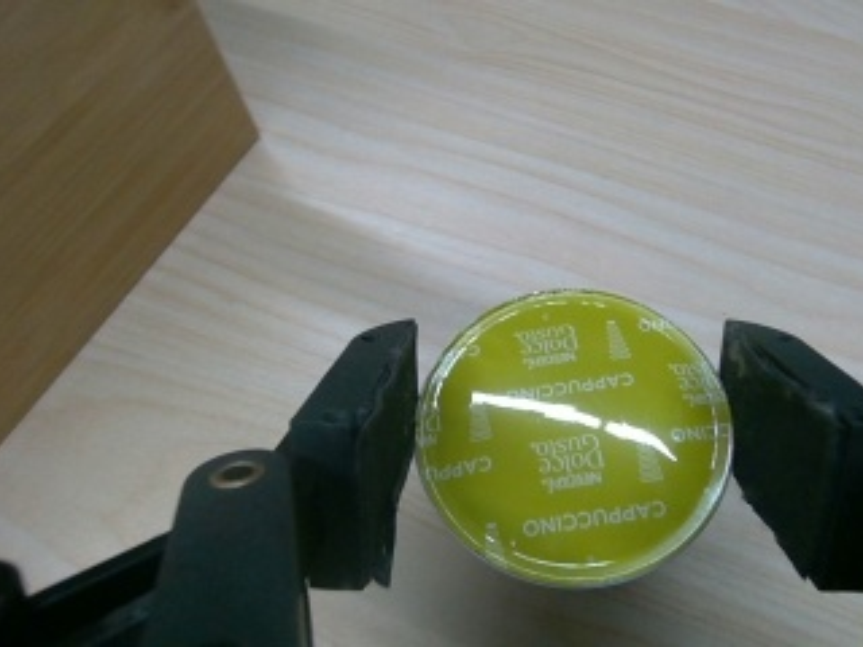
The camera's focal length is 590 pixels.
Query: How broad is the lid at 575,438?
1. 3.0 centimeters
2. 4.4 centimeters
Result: 2
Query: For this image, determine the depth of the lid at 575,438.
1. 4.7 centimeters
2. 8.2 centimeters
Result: 2
